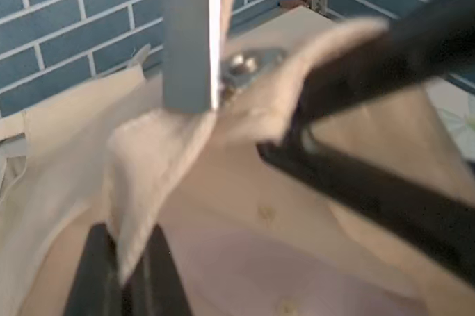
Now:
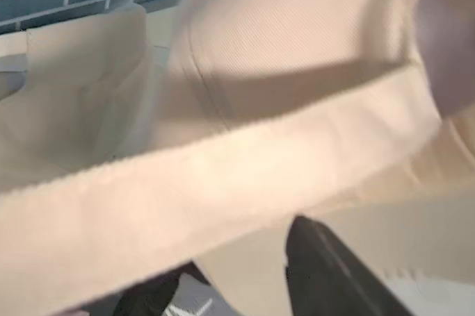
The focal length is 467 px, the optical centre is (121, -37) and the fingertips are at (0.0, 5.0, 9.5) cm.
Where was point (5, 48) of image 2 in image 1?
[3, 131]
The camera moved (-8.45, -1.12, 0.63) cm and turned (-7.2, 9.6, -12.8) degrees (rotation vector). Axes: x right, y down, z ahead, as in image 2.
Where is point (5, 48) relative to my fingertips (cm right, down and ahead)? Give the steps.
Match in image 1: (3, 131)
Lens distortion: small
Without the rotation = (3, 131) rotated by (7.2, -9.6, 12.8) degrees = (-108, 37)
Shift in x = -108 − 5 = -113 px
Pixels from centre = -108 − 121 = -229 px
Depth = (focal length × move right − pixels from centre × move ahead) ÷ shift = (467 × (-8.45) − (-229) × 0.63) ÷ (-113) = (-3946.15 − (-144.27)) ÷ (-113) = -3801.88 ÷ (-113) = 33.6 cm
Right of the camera ≈ -8.3 cm
Down from the camera ≈ 5.7 cm
From the fingertips = (right, down, depth) − fingertips = (-8.3, 5.7, 33.6) − (0.0, 5.0, 9.5) = (-8.3, 0.7, 24.1) cm
Would closing now pinch that exact spot? no
